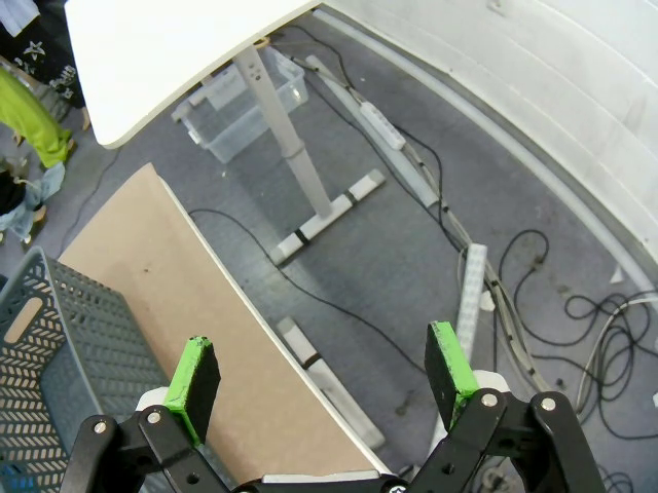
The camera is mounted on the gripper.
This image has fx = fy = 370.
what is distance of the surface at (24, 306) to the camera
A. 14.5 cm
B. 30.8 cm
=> B. 30.8 cm
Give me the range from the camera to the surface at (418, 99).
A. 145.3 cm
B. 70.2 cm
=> A. 145.3 cm
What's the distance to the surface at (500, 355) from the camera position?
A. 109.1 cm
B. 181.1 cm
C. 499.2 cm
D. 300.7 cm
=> A. 109.1 cm
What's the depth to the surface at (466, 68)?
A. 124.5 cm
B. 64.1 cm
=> A. 124.5 cm
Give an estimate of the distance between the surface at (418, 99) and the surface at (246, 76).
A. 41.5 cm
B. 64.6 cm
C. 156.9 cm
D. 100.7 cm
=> D. 100.7 cm
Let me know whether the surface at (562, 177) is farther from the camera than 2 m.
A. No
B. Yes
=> A. No
